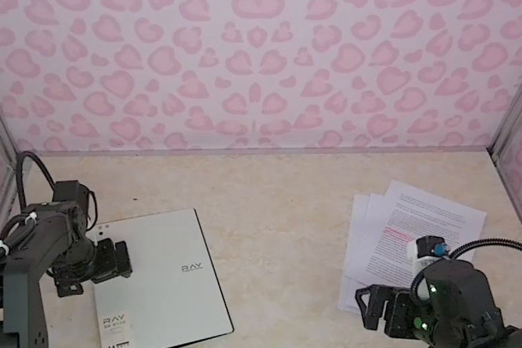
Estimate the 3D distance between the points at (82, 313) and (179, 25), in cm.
59.1
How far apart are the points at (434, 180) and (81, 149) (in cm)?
85.6
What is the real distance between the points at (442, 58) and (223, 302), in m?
0.683
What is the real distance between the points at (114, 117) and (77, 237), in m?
0.479
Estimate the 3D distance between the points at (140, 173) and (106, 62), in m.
0.269
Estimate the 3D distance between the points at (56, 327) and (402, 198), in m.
0.782
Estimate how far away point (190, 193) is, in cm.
115.8
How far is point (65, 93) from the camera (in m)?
1.125
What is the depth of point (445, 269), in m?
0.621
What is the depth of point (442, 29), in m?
1.024
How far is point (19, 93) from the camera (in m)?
1.121
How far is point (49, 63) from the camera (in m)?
1.068
